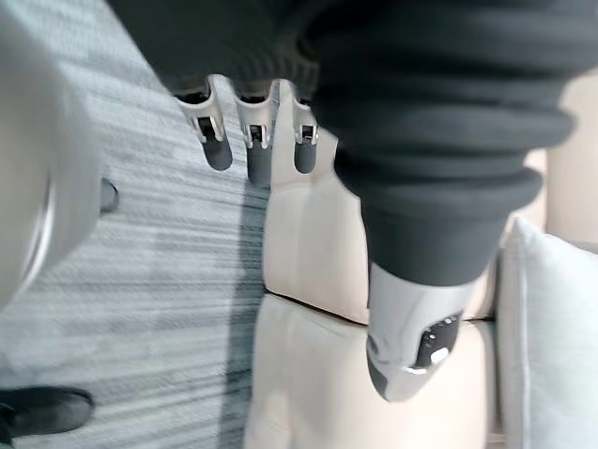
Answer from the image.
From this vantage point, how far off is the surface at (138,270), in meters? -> Depth: 0.558 meters.
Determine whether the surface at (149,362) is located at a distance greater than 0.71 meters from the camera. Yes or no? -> no
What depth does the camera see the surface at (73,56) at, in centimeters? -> Roughly 51.9 centimeters.
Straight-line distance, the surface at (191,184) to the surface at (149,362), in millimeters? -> About 364 millimeters apart.
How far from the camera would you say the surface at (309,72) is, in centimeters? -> Depth: 6.4 centimeters.
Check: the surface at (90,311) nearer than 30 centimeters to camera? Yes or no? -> no
